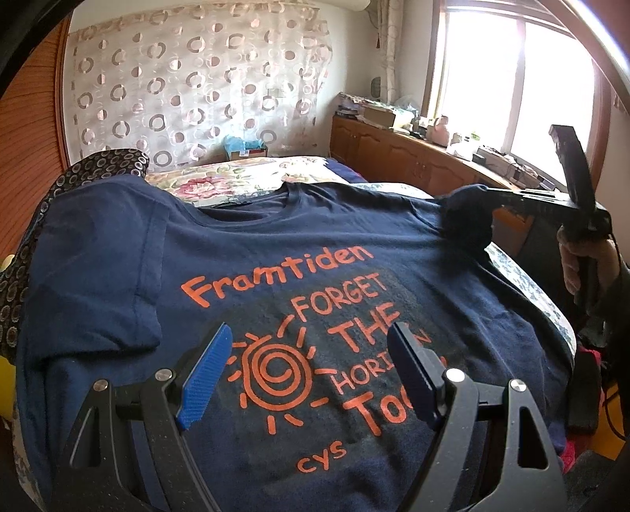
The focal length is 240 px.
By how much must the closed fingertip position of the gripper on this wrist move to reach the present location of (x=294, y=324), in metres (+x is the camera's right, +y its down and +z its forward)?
(-0.011, 0.010, 0.054)

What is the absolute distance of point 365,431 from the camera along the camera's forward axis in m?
0.12

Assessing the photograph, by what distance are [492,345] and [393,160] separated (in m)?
1.68

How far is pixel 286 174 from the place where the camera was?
1201mm

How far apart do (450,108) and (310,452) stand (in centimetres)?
221.6

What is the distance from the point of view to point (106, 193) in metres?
0.18

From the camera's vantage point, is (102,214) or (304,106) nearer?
(102,214)

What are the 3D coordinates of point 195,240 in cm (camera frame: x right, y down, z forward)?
(-11.8, -2.8, 23.3)

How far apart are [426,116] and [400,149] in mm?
516

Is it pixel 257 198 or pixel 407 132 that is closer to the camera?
pixel 257 198

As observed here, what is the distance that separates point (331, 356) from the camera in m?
0.17

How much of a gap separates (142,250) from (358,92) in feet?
8.18

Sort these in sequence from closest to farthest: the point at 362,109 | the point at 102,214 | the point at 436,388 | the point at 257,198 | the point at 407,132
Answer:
the point at 436,388
the point at 102,214
the point at 257,198
the point at 407,132
the point at 362,109

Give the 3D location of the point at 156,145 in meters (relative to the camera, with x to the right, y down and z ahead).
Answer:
(-1.195, -0.947, 1.465)

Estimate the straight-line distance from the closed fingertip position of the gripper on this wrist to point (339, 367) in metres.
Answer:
0.05

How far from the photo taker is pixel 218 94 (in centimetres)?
145.2

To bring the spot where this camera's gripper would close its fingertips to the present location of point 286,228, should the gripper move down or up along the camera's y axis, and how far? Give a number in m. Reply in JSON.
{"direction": "up", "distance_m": 0.080}

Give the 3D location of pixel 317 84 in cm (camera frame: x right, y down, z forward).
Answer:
(7.3, -159.6, 170.0)

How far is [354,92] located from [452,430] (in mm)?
2567

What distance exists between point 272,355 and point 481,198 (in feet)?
1.04

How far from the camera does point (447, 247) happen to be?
0.951 ft

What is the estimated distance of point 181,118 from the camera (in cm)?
143.4

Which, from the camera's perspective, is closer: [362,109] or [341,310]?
[341,310]

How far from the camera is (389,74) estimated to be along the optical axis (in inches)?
60.99

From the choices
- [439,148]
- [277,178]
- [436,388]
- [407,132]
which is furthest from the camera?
[407,132]

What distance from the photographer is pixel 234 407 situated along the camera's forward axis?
0.13 m

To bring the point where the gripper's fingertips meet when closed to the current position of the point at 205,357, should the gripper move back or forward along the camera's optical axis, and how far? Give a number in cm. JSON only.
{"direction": "back", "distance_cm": 4.7}
